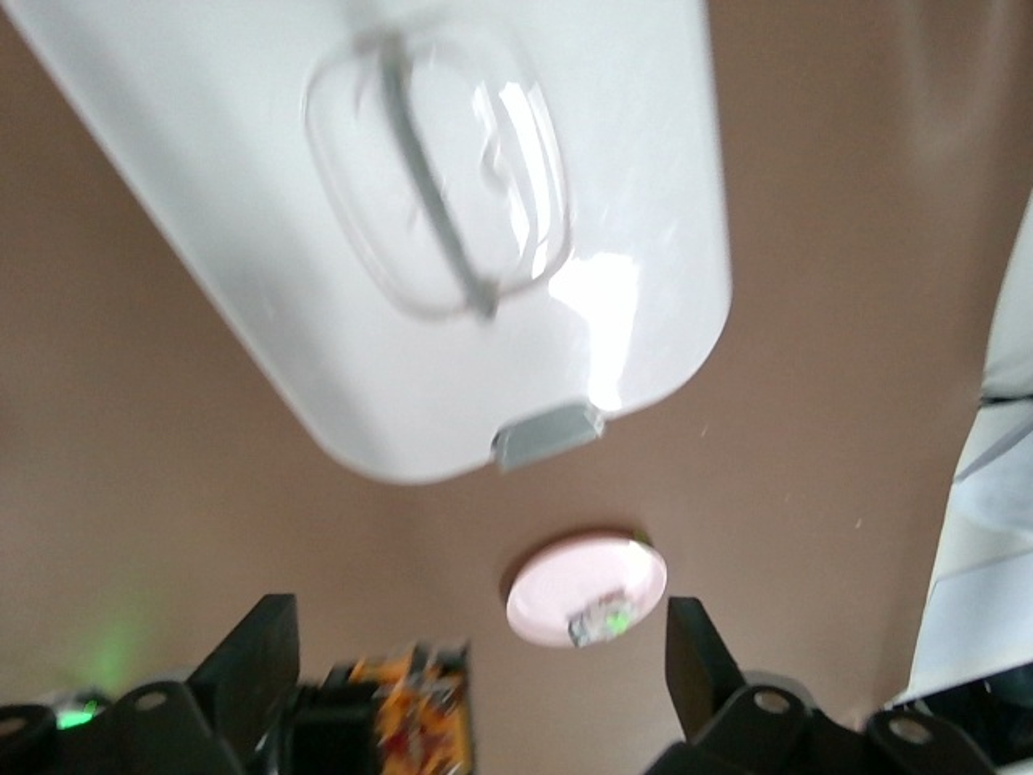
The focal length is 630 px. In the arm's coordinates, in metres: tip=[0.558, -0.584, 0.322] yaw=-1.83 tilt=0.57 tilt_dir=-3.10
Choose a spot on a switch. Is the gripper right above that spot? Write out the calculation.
Switch: at (407, 712)
Where the gripper would land: (431, 315)
Gap right in the picture ≈ -0.024 m
Gap up in the picture ≈ -0.042 m
Picture right, in the arm's axes = (cos(yaw), sin(yaw)) = (cos(-1.83), sin(-1.83)) = (-0.256, -0.967)
Picture up, in the arm's axes = (-sin(yaw), cos(yaw)) = (0.967, -0.256)
Move = gap right × picture right + gap up × picture up = -0.024 × (-0.256, -0.967) + (-0.042) × (0.967, -0.256) = (-0.034, 0.034) m
Goal = tip + move = (0.558, -0.584) + (-0.034, 0.034) = (0.524, -0.550) m
Length of the move = √((-0.034)² + 0.034²) = 0.048 m
Lined up (within 0.02 m)? 0.048 ≥ 0.02, so no
